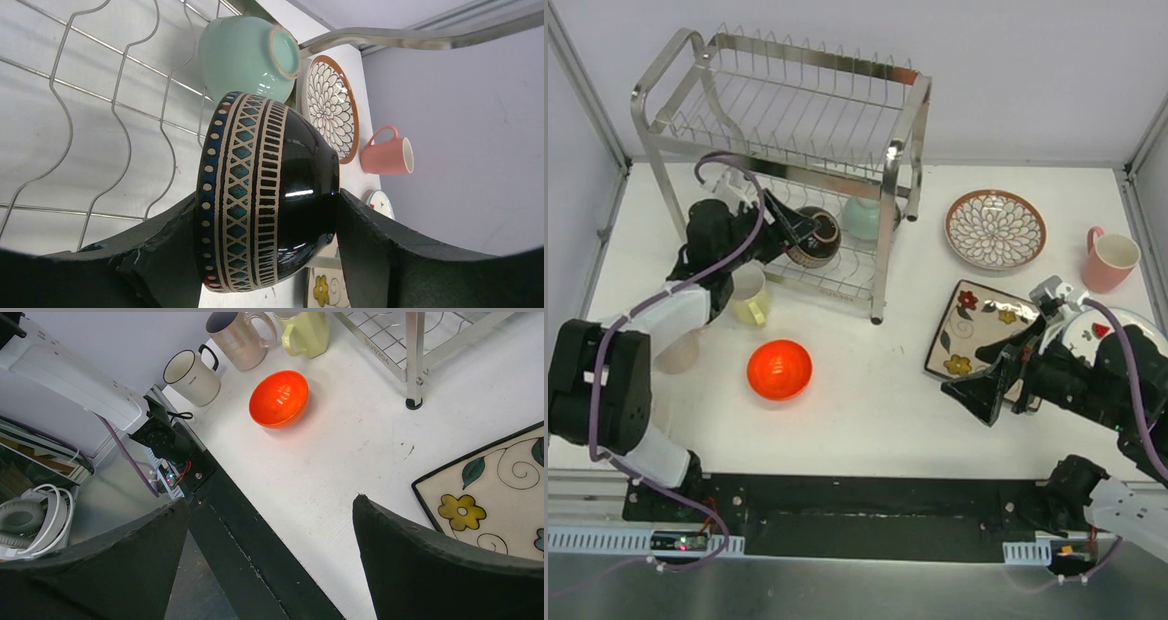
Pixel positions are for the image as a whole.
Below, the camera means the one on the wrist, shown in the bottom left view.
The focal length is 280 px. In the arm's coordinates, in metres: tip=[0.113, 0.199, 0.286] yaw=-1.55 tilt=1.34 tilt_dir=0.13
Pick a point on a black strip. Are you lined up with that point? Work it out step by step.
Black strip: pixel (257, 536)
Going straight down, the gripper lands at: (363, 557)
Error right in the image ≈ -0.167 m
Error up in the image ≈ 0.043 m
Image right, in the arm's axes = (cos(yaw), sin(yaw)) = (cos(-1.55), sin(-1.55)) = (0.021, -1.000)
Image up, in the arm's axes = (-sin(yaw), cos(yaw)) = (1.000, 0.021)
Move = error right × image right + error up × image up = -0.167 × (0.021, -1.000) + 0.043 × (1.000, 0.021) = (0.039, 0.168) m
Goal = tip + move = (0.113, 0.199) + (0.039, 0.168) = (0.152, 0.367) m
Distance to move = √(0.039² + 0.168²) = 0.172 m
Lined up (within 0.02 m)? 0.172 ≥ 0.02, so no
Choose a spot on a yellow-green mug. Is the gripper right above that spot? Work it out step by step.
Yellow-green mug: pixel (304, 334)
Going straight down, the gripper lands at: (363, 557)
Error right in the image ≈ -0.037 m
Error up in the image ≈ 0.371 m
Image right, in the arm's axes = (cos(yaw), sin(yaw)) = (cos(-1.55), sin(-1.55)) = (0.021, -1.000)
Image up, in the arm's axes = (-sin(yaw), cos(yaw)) = (1.000, 0.021)
Move = error right × image right + error up × image up = -0.037 × (0.021, -1.000) + 0.371 × (1.000, 0.021) = (0.370, 0.045) m
Goal = tip + move = (0.113, 0.199) + (0.370, 0.045) = (0.483, 0.244) m
Distance to move = √(0.370² + 0.045²) = 0.373 m
Lined up (within 0.02 m)? 0.373 ≥ 0.02, so no
